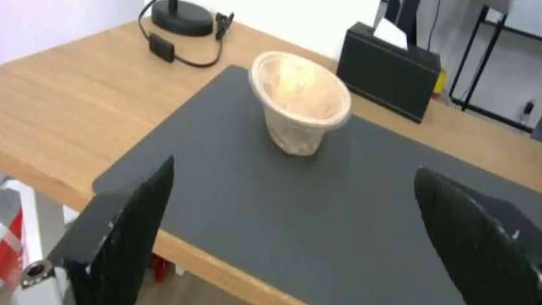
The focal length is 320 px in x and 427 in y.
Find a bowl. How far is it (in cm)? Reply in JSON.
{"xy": [300, 99], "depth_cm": 51.4}
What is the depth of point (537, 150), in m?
0.693
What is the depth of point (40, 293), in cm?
6.9
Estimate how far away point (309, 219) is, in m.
0.377
